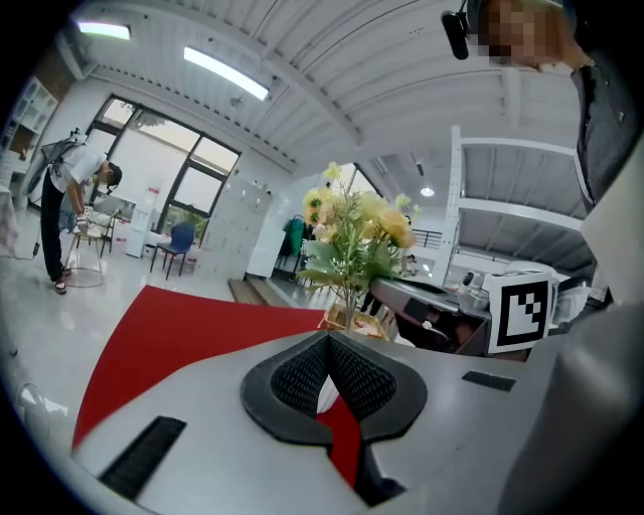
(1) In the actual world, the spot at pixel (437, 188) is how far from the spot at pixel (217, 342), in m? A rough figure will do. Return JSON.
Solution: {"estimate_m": 6.8}
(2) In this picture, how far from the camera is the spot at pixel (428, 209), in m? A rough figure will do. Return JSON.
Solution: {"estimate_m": 5.6}
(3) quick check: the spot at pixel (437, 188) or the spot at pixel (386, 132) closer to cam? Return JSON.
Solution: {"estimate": "spot at pixel (386, 132)"}
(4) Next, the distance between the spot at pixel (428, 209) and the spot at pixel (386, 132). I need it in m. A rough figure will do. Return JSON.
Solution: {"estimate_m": 5.4}
